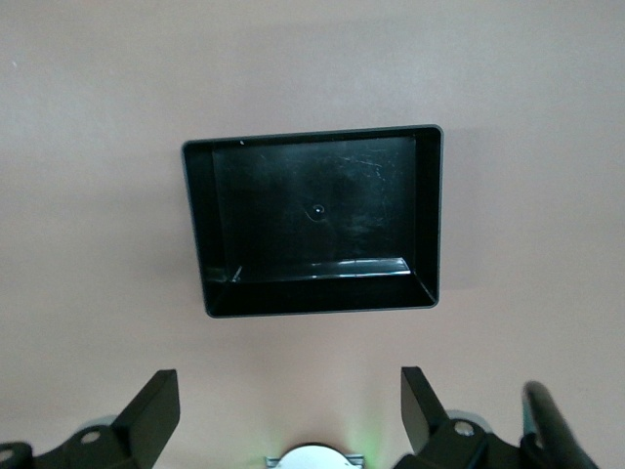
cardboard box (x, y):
Not in frame
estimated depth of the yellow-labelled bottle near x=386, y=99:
Not found
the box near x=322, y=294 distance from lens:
560 mm
